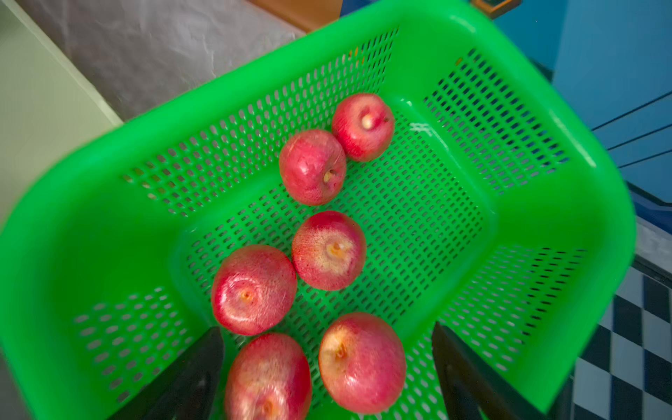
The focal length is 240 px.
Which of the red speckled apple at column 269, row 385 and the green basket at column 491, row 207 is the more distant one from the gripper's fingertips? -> The green basket
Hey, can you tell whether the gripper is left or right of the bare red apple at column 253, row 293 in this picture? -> Right
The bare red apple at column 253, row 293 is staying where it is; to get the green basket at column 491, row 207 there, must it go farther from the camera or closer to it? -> Closer
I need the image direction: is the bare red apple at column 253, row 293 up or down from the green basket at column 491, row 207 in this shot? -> Down
